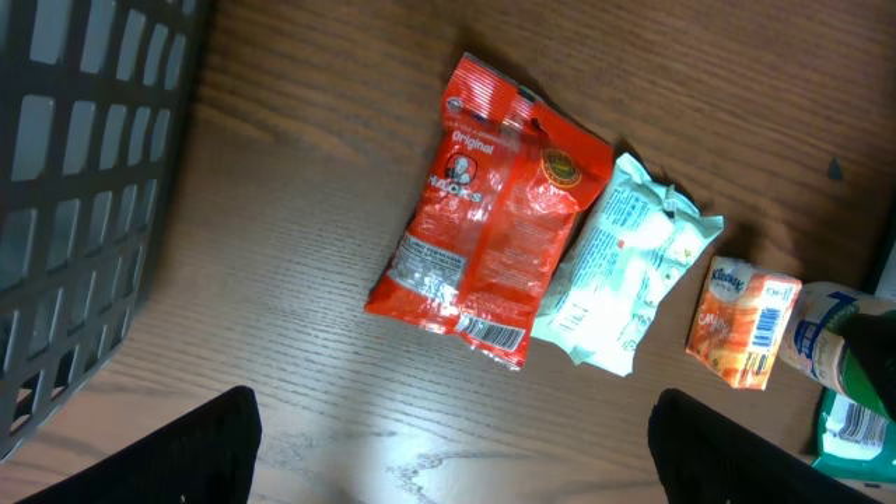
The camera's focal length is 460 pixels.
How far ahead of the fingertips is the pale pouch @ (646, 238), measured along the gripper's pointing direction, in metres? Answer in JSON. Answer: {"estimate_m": 0.188}
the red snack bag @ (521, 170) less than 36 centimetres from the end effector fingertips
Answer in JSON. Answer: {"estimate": true}
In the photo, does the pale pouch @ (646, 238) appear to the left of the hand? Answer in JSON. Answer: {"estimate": false}
